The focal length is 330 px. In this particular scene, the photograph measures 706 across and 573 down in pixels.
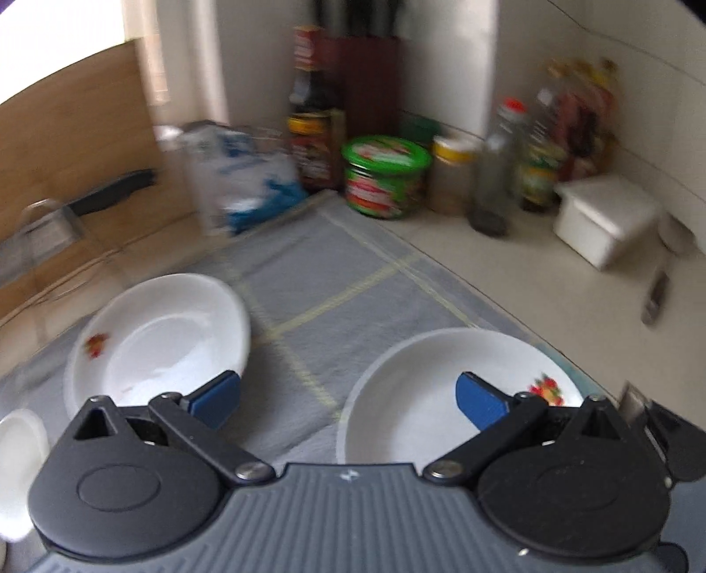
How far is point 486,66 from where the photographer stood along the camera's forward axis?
309mm

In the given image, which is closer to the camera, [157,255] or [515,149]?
[515,149]

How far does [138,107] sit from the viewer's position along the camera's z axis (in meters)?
0.277

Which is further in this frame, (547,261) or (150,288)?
(547,261)

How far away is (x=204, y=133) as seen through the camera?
0.353 metres

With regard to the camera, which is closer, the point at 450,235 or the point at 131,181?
the point at 131,181

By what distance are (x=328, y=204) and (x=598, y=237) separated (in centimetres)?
36.1

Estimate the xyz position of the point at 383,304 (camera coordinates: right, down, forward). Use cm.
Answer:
(3.2, 0.9, 31.2)

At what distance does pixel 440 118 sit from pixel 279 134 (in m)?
0.230

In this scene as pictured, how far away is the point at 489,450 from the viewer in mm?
66

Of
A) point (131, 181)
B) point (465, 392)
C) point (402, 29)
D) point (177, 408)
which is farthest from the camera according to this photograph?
point (402, 29)

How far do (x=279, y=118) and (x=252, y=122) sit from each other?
0.051 meters

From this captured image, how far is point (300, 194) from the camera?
0.416 metres

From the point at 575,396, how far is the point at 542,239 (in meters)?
0.266

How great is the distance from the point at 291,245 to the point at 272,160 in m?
0.127

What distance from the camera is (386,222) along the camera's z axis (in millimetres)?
412

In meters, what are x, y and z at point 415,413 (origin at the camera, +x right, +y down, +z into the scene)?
(0.048, 0.087, 0.227)

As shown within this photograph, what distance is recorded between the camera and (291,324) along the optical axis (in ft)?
0.972

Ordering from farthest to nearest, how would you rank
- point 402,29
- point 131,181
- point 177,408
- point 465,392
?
point 402,29
point 131,181
point 465,392
point 177,408

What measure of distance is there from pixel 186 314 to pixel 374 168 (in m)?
0.262

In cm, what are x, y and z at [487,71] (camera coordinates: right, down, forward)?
(17.1, -27.9, 31.2)

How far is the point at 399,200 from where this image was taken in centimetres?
39.7

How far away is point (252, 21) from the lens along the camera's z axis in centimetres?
32.0
